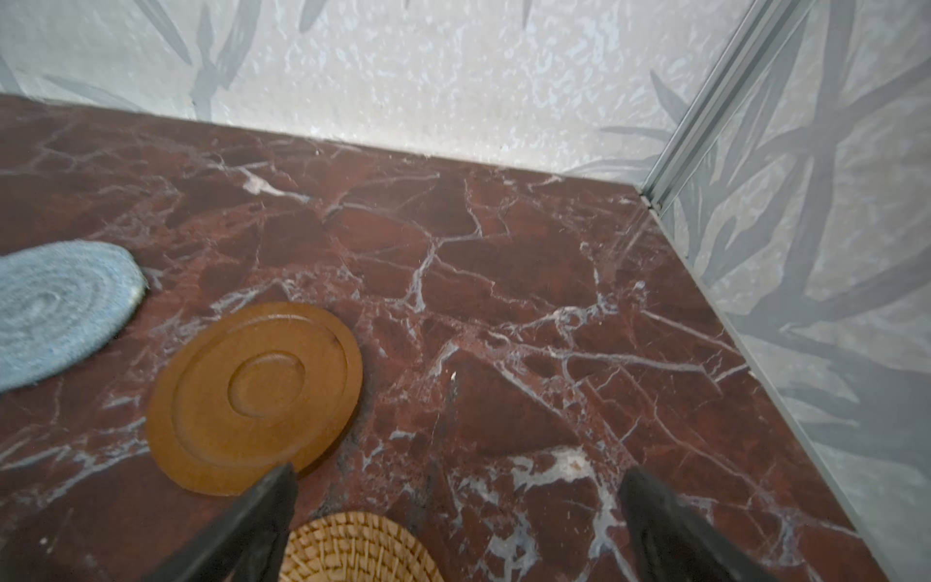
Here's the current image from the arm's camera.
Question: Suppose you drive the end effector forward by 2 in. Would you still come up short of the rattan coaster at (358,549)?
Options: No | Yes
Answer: No

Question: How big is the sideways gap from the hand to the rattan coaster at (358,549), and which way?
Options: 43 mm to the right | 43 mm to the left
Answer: 43 mm to the left

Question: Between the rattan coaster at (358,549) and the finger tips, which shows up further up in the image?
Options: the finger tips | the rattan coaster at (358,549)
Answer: the finger tips

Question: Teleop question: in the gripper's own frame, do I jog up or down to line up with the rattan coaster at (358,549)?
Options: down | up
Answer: down

